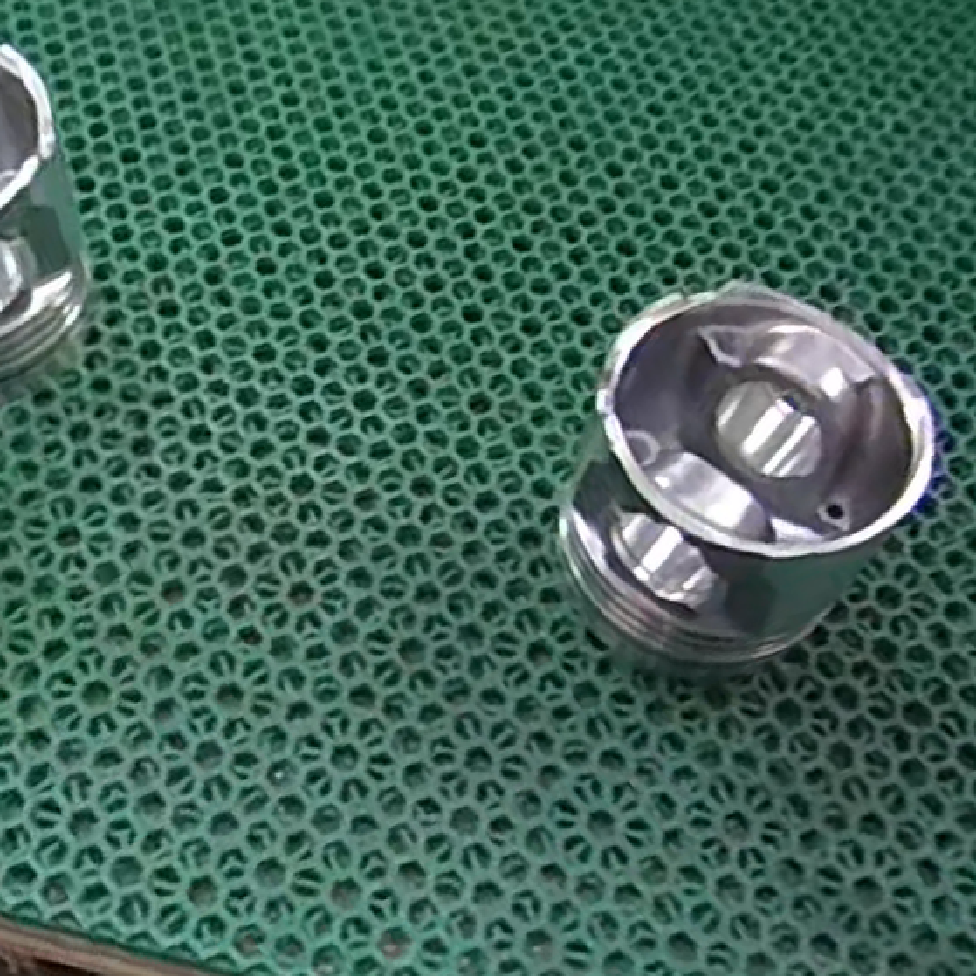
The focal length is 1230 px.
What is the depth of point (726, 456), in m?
0.35
